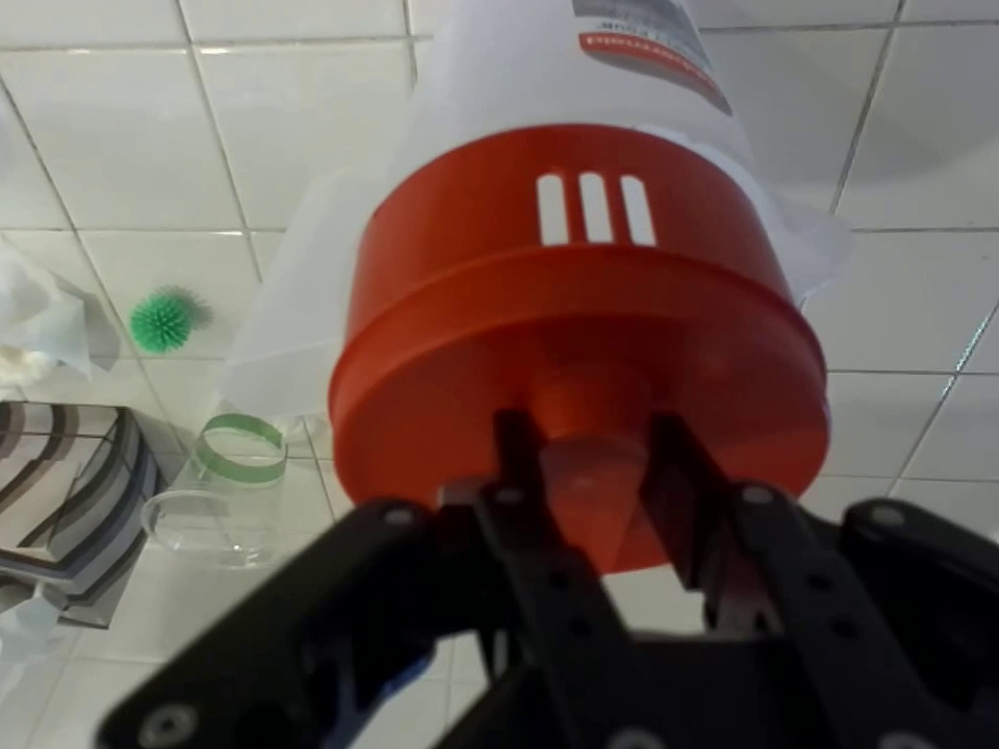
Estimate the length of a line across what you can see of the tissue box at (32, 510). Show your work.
Actual size ≈ 13.5 cm
Edges: (8, 575), (73, 405)
Apparent size = √((73 - 8)² + (575 - 405)²) = 182 px
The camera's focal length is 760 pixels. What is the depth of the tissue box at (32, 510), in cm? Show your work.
Distance = focal length × actual size / apparent size = 760 × 13.5 / 182 = 56.4 cm
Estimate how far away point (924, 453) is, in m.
0.55
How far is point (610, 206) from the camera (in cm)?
15.8
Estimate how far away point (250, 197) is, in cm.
44.9
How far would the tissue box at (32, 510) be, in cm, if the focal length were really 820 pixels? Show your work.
Distance = focal length × actual size / apparent size = 820 × 13.5 / 182 = 60.8 cm
